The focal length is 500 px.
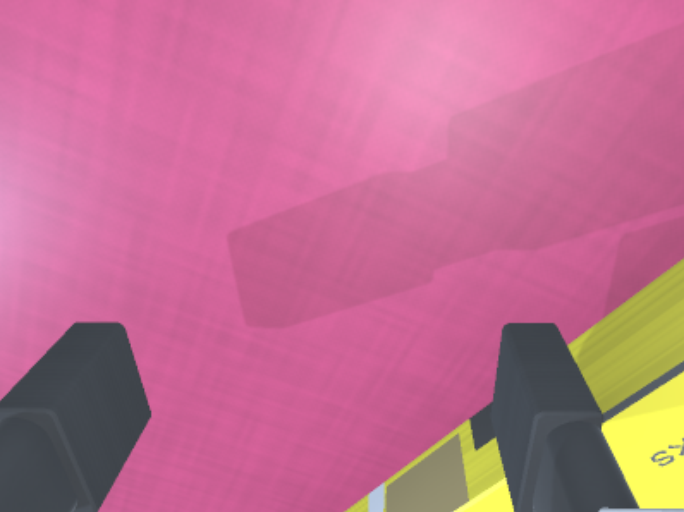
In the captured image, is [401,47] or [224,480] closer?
[401,47]

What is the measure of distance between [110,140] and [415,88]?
6.4 centimetres

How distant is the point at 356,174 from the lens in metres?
0.106

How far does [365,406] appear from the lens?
13.9cm

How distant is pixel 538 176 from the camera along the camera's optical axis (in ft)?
0.338

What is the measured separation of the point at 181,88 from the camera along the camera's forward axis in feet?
0.332

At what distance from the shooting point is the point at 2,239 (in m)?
0.122

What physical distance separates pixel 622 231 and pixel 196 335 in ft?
0.348

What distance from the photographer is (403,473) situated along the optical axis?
147mm

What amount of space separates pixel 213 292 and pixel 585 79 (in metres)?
0.094

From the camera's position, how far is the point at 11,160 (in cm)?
11.2

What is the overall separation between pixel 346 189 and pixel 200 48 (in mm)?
39

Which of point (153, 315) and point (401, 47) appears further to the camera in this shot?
point (153, 315)

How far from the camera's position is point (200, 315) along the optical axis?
12.8cm

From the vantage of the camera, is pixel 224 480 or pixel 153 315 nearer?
pixel 153 315

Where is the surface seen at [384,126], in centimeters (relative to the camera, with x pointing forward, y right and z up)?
(10.1, 0.9, 2.6)

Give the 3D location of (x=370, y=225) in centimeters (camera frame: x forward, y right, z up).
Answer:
(11.2, 0.7, 0.7)
